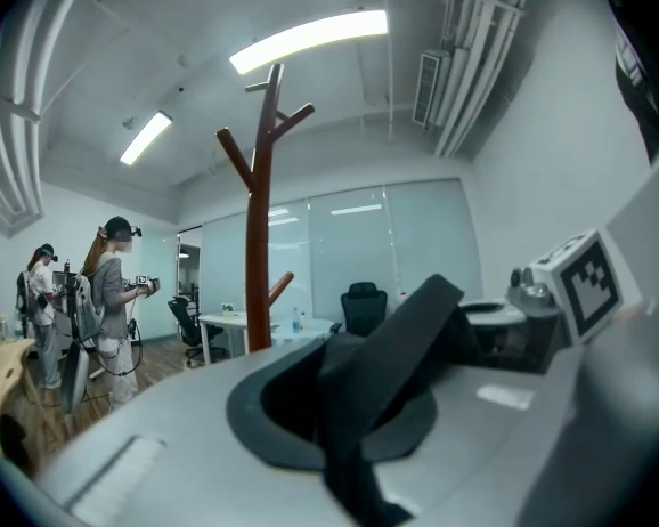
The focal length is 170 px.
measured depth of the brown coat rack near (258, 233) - 0.2 m
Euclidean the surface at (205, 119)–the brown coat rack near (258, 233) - 2.9 m
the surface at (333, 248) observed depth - 2.3 m
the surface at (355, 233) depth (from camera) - 2.3 m
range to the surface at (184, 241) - 3.1 m
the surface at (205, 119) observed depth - 1.6 m
